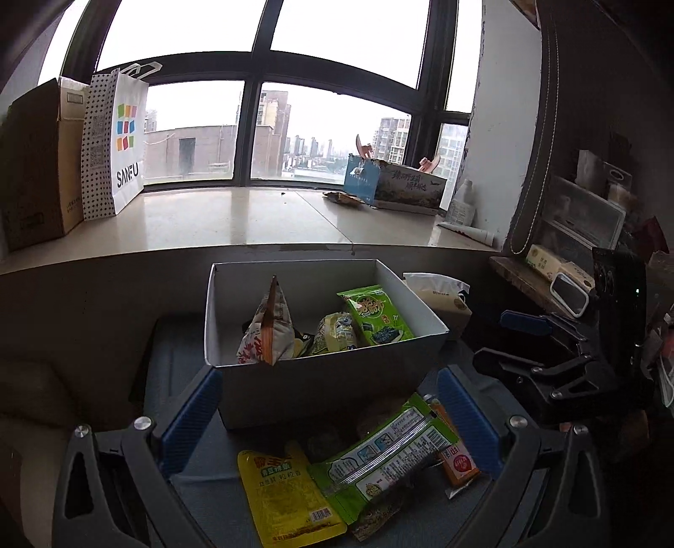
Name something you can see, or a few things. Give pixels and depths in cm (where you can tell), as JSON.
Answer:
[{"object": "white cardboard box", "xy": [319, 374], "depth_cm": 25.7}, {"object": "tissue pack", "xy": [442, 290], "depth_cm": 45.9}, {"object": "yellow pouch", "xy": [286, 489], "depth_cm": 20.2}, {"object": "green seaweed packet", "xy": [376, 314], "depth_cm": 37.7}, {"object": "green wrapper", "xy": [388, 455], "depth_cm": 22.5}, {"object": "cluttered shelf", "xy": [581, 235]}]

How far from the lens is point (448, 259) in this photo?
60.9 cm

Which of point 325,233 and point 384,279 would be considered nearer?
point 384,279

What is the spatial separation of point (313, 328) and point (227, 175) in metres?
0.715

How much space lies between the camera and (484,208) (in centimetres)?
73.9

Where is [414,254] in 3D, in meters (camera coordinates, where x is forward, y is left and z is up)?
(0.560, -0.184, 0.085)

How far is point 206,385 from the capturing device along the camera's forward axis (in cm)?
8.9

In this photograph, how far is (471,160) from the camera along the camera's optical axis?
75.0cm

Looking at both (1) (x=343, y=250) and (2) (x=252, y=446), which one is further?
(1) (x=343, y=250)

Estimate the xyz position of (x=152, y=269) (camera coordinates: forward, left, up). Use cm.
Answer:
(35.9, 30.4, 3.8)

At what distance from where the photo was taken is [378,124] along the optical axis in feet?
2.984

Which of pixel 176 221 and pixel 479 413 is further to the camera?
pixel 176 221

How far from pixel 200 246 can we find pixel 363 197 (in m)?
0.613

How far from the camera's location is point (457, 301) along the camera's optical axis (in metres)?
0.461

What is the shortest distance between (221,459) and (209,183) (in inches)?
33.80

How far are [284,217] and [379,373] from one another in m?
0.414

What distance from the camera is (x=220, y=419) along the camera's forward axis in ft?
0.901

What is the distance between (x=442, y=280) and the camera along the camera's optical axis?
0.430 m
